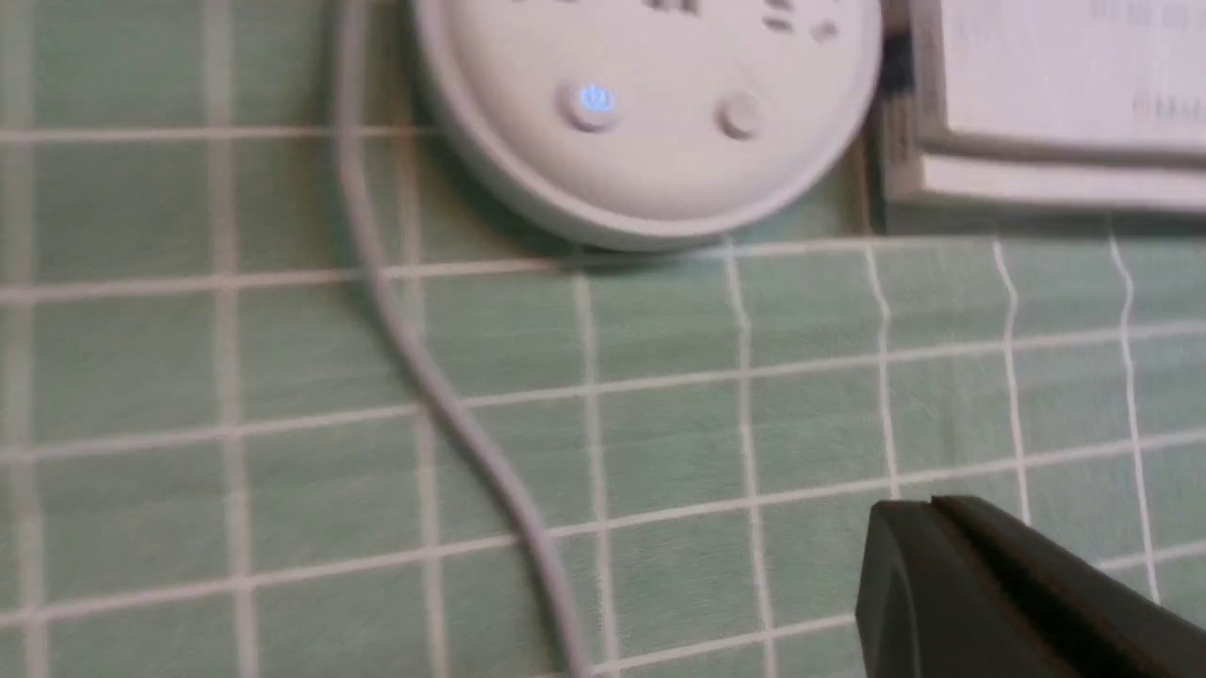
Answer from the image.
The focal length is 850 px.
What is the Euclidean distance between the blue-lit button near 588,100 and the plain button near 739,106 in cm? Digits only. 4.4
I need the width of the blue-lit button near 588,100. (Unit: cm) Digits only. 1.5
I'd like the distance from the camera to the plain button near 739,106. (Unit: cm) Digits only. 24.0
